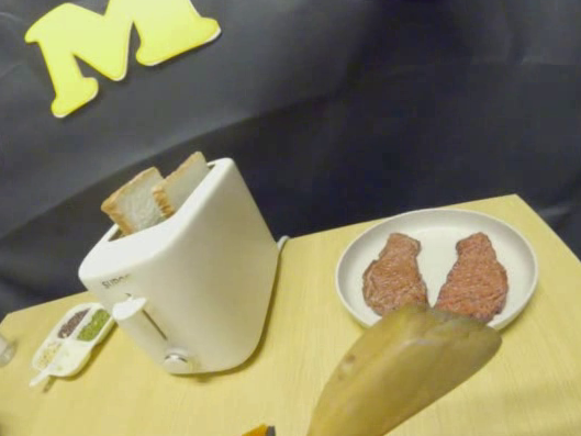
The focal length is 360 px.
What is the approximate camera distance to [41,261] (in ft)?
2.318

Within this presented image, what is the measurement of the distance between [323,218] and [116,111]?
44.2 centimetres

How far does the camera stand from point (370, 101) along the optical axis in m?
0.540

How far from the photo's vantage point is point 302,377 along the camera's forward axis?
0.279 metres

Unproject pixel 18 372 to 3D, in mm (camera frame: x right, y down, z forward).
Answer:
(-511, 283, 447)

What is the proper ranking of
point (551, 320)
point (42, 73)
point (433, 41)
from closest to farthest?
point (551, 320) → point (433, 41) → point (42, 73)

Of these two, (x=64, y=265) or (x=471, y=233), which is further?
(x=64, y=265)

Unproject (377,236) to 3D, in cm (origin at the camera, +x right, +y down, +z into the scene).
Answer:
(10.1, 2.3, 40.7)

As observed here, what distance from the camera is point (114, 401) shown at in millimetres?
320

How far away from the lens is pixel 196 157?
15.48 inches

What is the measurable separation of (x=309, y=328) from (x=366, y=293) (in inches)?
2.73

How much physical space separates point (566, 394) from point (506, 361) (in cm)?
6.0

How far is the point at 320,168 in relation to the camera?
0.599 meters

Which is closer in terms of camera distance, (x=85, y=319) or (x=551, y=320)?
(x=551, y=320)

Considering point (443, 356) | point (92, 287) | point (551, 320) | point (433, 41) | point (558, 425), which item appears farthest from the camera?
point (433, 41)

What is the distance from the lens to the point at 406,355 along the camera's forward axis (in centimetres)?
7.1

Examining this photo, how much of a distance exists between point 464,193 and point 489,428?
0.506 metres

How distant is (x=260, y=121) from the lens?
0.567 m

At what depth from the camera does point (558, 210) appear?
1.884ft

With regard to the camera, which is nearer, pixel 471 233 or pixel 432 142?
pixel 471 233

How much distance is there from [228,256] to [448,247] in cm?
23.1

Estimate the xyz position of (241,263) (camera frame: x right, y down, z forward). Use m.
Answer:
(-0.049, 0.050, 0.347)

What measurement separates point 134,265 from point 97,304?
0.364 metres
